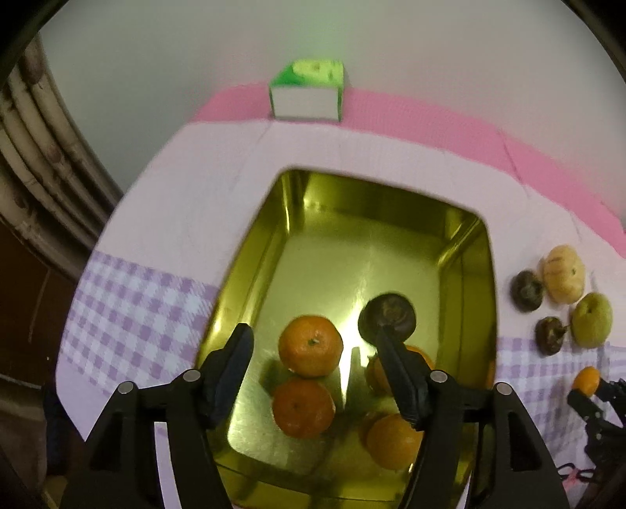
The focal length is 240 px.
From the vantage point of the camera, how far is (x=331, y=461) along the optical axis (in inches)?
5.01

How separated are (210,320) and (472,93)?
503 millimetres

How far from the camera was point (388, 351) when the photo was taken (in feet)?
0.304

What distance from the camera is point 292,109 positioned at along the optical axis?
283 mm

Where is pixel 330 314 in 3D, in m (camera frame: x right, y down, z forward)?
(0.012, 0.037, 0.177)

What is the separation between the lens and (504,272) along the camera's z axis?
19.1 cm

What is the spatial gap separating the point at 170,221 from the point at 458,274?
0.288m

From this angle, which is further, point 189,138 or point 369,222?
point 189,138

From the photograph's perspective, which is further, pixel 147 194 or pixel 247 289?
pixel 147 194

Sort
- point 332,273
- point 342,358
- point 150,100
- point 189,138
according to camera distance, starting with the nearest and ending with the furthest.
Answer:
point 342,358, point 332,273, point 189,138, point 150,100

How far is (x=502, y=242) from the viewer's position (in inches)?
8.14

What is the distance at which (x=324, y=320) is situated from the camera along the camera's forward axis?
14.4 cm

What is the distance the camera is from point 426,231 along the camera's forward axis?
0.669 feet

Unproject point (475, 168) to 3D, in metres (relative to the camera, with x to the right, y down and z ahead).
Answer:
(0.225, -0.135, 0.260)

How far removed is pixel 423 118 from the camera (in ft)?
1.026

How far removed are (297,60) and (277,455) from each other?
52.5 centimetres

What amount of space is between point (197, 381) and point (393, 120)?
38.4 centimetres

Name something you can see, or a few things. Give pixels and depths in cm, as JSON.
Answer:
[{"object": "gold tin", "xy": [391, 219], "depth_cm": 20.5}]
